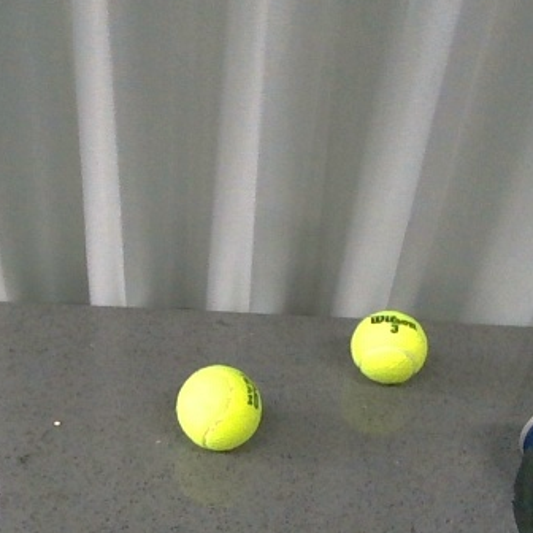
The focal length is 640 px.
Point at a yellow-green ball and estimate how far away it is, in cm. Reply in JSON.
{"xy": [219, 405], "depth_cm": 48.0}
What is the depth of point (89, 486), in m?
0.468
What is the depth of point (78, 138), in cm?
62.2
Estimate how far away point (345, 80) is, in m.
0.596
